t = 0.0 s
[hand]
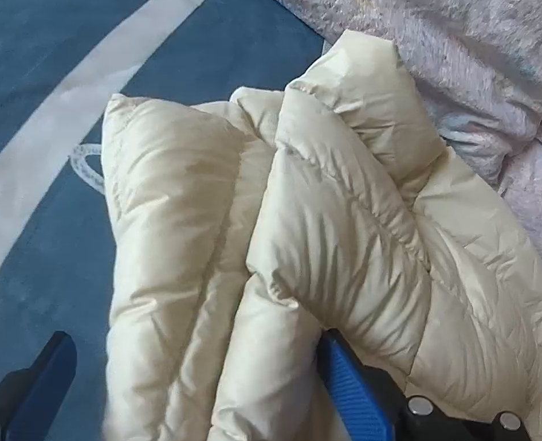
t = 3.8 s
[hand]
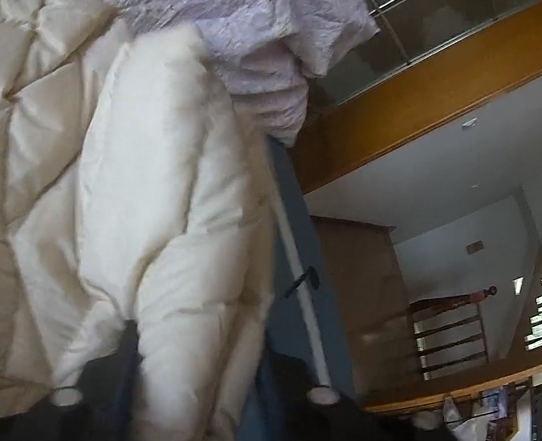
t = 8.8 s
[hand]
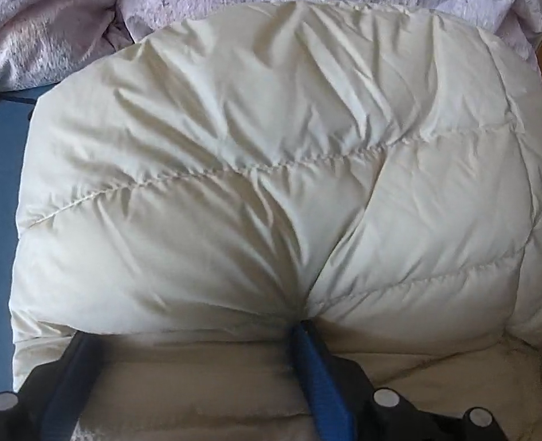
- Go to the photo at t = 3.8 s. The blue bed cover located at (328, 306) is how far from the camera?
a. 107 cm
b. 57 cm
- b
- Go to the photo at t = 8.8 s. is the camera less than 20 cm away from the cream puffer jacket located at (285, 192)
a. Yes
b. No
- a
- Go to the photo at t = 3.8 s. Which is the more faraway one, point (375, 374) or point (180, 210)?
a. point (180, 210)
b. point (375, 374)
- b
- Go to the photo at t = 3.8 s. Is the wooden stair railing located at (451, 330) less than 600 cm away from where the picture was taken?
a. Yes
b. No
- a
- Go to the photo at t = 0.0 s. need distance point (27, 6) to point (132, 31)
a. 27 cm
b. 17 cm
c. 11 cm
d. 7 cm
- d
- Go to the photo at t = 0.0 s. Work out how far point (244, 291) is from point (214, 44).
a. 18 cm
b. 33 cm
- a
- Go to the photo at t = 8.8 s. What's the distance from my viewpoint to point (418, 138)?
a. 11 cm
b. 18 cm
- a
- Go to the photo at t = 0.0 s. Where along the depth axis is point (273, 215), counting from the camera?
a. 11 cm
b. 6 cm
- a
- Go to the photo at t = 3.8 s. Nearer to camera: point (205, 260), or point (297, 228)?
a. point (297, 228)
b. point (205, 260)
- b
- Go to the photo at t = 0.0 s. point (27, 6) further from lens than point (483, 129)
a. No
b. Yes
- a
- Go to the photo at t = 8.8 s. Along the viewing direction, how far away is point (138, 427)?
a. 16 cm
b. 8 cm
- b
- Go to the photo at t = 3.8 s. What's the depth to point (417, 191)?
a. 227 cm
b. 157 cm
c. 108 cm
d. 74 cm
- a
